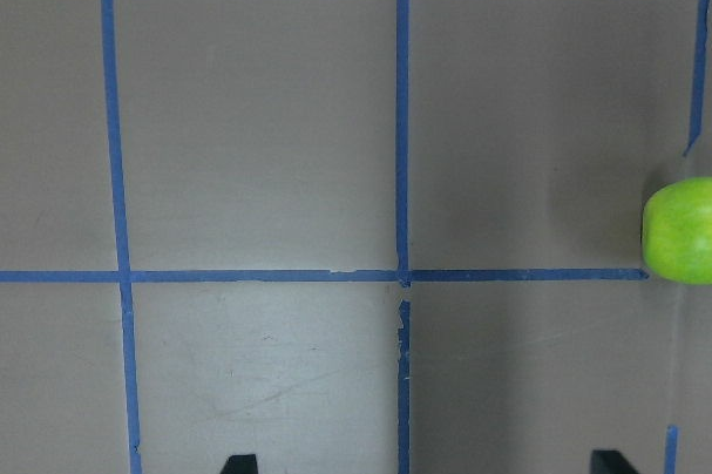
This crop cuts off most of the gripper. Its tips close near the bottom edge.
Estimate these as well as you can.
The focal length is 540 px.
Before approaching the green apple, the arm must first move 9 in right and 3 in up.
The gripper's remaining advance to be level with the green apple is 10 in.
